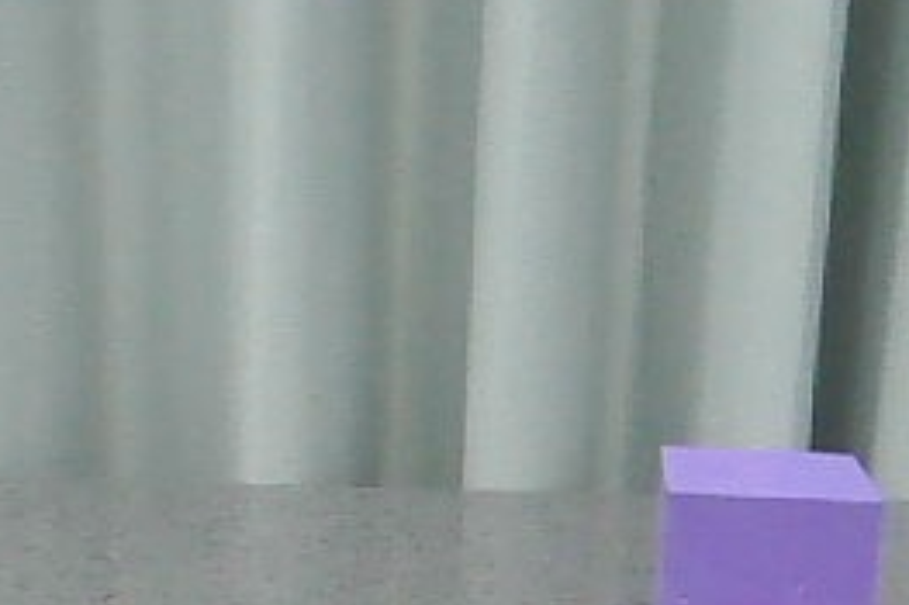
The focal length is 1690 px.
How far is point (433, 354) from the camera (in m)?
0.726
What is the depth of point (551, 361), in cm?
71.2
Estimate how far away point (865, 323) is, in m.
0.731
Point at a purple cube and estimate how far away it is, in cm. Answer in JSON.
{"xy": [769, 530], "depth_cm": 47.7}
